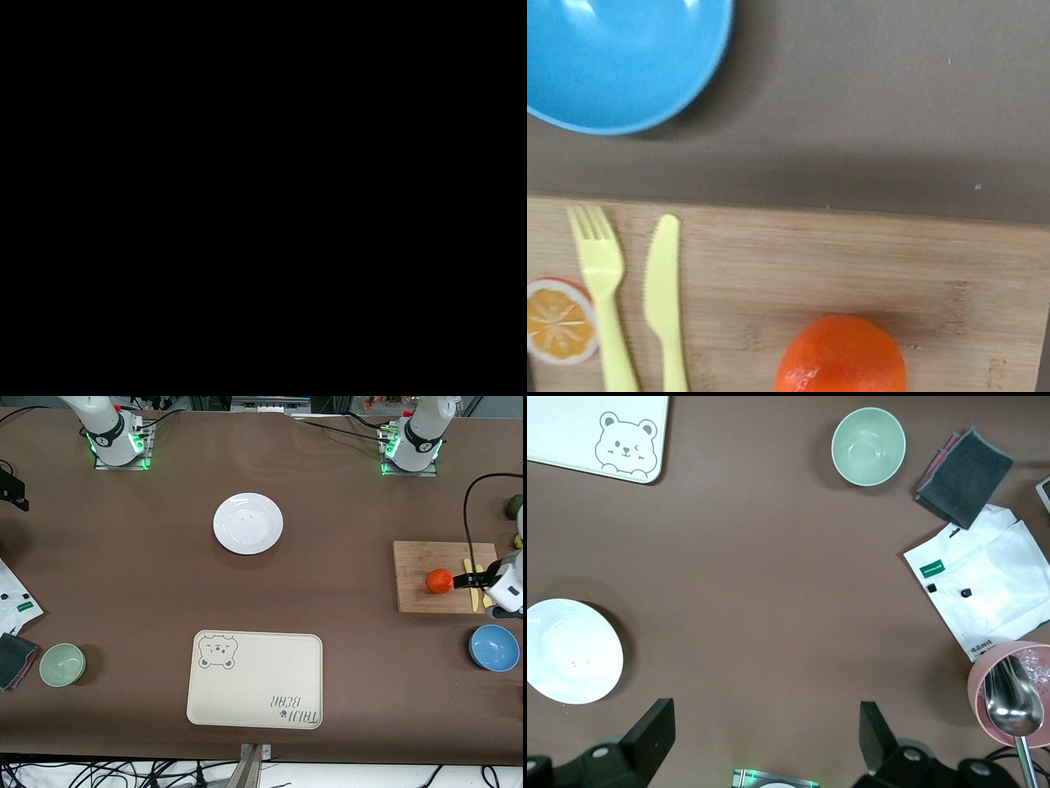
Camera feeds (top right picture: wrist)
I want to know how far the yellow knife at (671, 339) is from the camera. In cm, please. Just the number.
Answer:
34.5
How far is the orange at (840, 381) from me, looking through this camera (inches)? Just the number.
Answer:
10.8
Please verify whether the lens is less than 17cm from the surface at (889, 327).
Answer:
no
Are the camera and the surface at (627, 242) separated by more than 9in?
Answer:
yes
